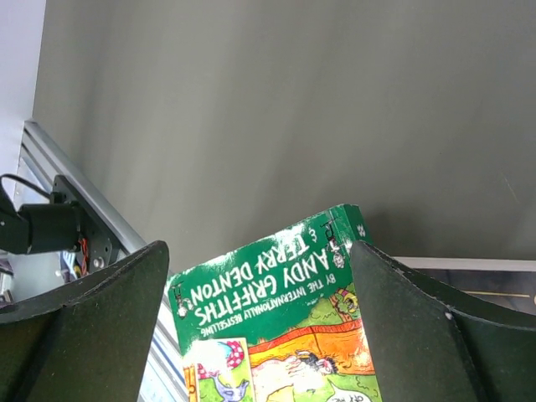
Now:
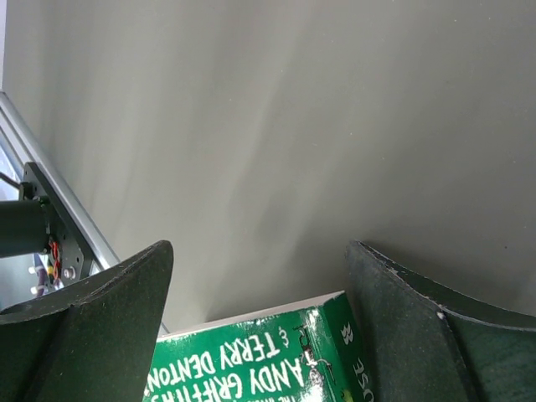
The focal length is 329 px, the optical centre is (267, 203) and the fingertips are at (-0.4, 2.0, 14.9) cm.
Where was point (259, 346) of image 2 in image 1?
[291, 247]
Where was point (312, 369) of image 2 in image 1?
[336, 253]
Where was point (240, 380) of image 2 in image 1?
[275, 279]
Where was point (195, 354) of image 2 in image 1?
[235, 267]
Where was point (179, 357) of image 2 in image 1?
[221, 272]
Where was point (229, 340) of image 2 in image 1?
[266, 249]
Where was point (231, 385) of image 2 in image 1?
[267, 285]
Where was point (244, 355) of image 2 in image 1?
[278, 258]
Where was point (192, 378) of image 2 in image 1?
[232, 287]
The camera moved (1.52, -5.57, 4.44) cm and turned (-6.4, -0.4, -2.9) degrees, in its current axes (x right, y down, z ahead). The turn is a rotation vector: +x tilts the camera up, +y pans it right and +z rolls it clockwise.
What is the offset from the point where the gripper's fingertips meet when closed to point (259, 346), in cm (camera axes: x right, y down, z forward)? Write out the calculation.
Same point in image 1: (291, 247)
Lens distortion: small
With the camera's turn undone = (291, 247) rotated by (6.4, 0.4, 2.9) degrees = (292, 211)
Disparity in y = 211 − 346 = -135 px
Pixels from centre = 211 − 203 = 8 px
Depth = (focal length × move down − pixels from centre × move ahead) ÷ disparity = (329 × (-5.57) − 8 × 4.44) ÷ (-135) = (-1832.53 − 35.52) ÷ (-135) = -1868.05 ÷ (-135) = 13.8 cm
Right of the camera = (x − centre x) × depth ÷ focal length = (259 − 267) × 13.8 ÷ 329 = -0.3 cm
Down from the camera = (y − centre y) × depth ÷ focal length = (346 − 203) × 13.8 ÷ 329 = 6.0 cm
Offset = (right, down, depth) − fingertips = (-0.3, 6.0, 13.8) − (-0.4, 2.0, 14.9) = (0.1, 4.0, -1.1) cm
Between the fingers? no
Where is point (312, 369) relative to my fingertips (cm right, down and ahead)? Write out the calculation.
Same point in image 1: (336, 253)
Lens distortion: small
With the camera's turn undone = (336, 253) rotated by (6.4, 0.4, 2.9) degrees = (336, 219)
Disparity in y = 219 − 369 = -150 px
Pixels from centre = 219 − 203 = 16 px
Depth = (focal length × move down − pixels from centre × move ahead) ÷ disparity = (329 × (-5.57) − 16 × 4.44) ÷ (-150) = (-1832.53 − 71.04) ÷ (-150) = -1903.57 ÷ (-150) = 12.7 cm
Right of the camera = (x − centre x) × depth ÷ focal length = (312 − 267) × 12.7 ÷ 329 = 1.7 cm
Down from the camera = (y − centre y) × depth ÷ focal length = (369 − 203) × 12.7 ÷ 329 = 6.4 cm
Offset = (right, down, depth) − fingertips = (1.7, 6.4, 12.7) − (-0.4, 2.0, 14.9) = (2.1, 4.4, -2.2) cm
Between the fingers? maybe
